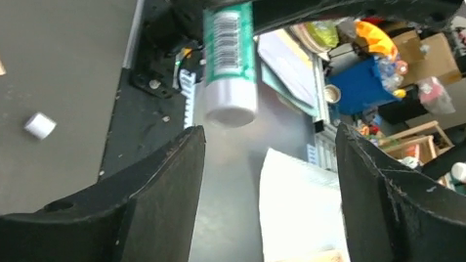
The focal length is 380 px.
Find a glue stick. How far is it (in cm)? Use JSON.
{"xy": [232, 101], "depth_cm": 13.2}
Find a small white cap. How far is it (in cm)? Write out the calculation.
Pixel: (40, 125)
Opposite edges: (30, 119), (50, 132)
Size in pixels = √((50 - 30)² + (132 - 119)²) = 24 px
Real size ≈ 2.3 cm
Depth = focal length · real size / size in pixels = 380 · 2.3 / 24 = 36.4 cm
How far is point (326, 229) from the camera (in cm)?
76.1
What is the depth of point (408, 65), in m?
4.278
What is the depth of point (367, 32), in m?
3.088
